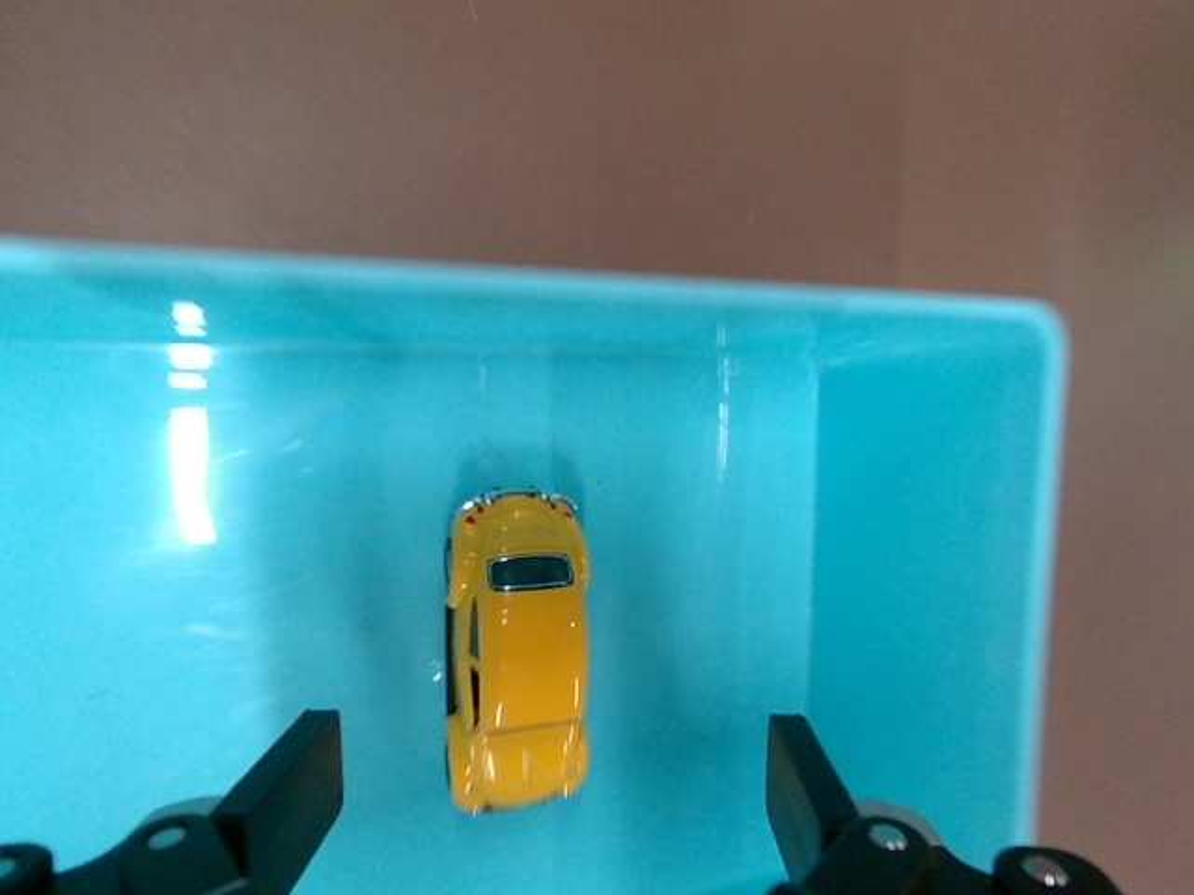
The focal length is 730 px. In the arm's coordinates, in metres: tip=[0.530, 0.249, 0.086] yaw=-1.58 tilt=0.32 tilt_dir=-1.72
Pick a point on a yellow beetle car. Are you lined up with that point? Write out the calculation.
Yellow beetle car: pixel (515, 554)
Where the gripper would land: (514, 649)
Offset right in the image ≈ 0.003 m
Offset up in the image ≈ 0.026 m
Image right, in the arm's axes = (cos(yaw), sin(yaw)) = (cos(-1.58), sin(-1.58)) = (-0.009, -1.000)
Image up, in the arm's axes = (-sin(yaw), cos(yaw)) = (1.000, -0.009)
Move = offset right × image right + offset up × image up = 0.003 × (-0.009, -1.000) + 0.026 × (1.000, -0.009) = (0.026, -0.003) m
Target = tip + move = (0.530, 0.249) + (0.026, -0.003) = (0.556, 0.246) m
Length of the move = √(0.026² + (-0.003)²) = 0.026 m
Lined up (within 0.02 m)? 0.026 ≥ 0.02, so no
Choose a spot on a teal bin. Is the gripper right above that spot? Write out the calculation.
Teal bin: pixel (810, 474)
Where the gripper would land: (514, 649)
Offset right in the image ≈ 0.129 m
Offset up in the image ≈ 0.036 m
Image right, in the arm's axes = (cos(yaw), sin(yaw)) = (cos(-1.58), sin(-1.58)) = (-0.009, -1.000)
Image up, in the arm's axes = (-sin(yaw), cos(yaw)) = (1.000, -0.009)
Move = offset right × image right + offset up × image up = 0.129 × (-0.009, -1.000) + 0.036 × (1.000, -0.009) = (0.035, -0.129) m
Target = tip + move = (0.530, 0.249) + (0.035, -0.129) = (0.565, 0.120) m
Length of the move = √(0.035² + (-0.129)²) = 0.134 m
Lined up (within 0.02 m)? 0.134 ≥ 0.02, so no
